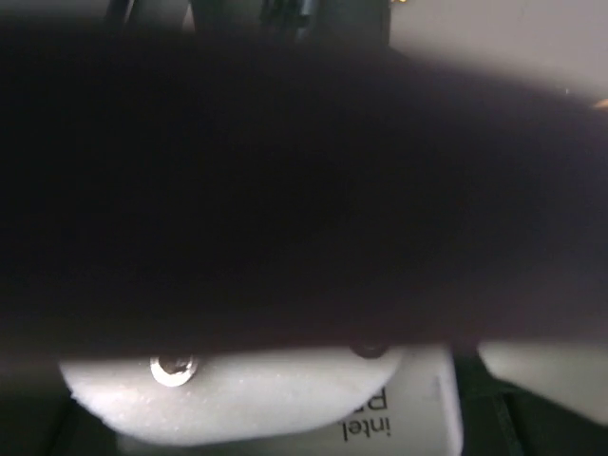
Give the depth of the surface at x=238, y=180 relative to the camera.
The depth is 0.037 m.
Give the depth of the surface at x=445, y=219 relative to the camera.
The depth is 0.038 m.
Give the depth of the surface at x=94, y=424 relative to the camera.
The depth is 0.067 m.
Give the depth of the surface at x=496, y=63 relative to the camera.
The depth is 0.214 m.
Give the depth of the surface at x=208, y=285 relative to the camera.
The depth is 0.038 m.
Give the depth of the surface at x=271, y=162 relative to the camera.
The depth is 0.037 m.
